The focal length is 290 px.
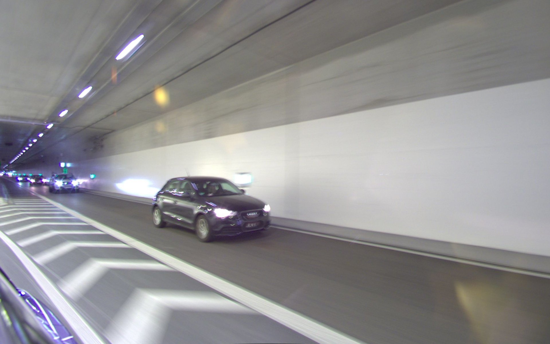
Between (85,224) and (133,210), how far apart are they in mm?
4108

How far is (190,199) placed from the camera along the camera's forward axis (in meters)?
7.35

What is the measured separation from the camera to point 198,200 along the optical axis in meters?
7.29

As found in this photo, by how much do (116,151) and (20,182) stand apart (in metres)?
54.6

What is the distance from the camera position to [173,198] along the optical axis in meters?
7.30

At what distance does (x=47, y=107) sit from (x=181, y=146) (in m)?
6.69

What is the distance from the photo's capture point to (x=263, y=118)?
10.1 m

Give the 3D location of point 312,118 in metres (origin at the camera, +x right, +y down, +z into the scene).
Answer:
(1.25, -1.52, 8.54)

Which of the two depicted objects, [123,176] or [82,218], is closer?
[82,218]

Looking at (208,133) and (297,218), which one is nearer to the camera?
(297,218)

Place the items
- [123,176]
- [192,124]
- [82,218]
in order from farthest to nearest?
[123,176]
[192,124]
[82,218]

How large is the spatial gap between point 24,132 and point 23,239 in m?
19.3

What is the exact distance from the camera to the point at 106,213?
13.1 meters

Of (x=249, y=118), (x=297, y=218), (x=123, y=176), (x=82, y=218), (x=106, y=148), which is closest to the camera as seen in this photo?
(x=297, y=218)

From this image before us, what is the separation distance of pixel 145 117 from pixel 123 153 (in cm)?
709

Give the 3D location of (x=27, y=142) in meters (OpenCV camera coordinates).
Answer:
(-23.47, -2.69, 27.61)

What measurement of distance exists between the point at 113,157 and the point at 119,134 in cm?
224

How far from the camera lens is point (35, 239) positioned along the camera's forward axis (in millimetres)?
7599

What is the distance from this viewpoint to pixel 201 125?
43.7ft

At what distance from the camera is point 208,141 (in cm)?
1280

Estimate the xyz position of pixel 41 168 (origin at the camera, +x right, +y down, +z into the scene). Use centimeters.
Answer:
(-5050, -60, 6294)

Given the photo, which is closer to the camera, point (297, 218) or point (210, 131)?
point (297, 218)

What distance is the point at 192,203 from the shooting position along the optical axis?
6915 millimetres
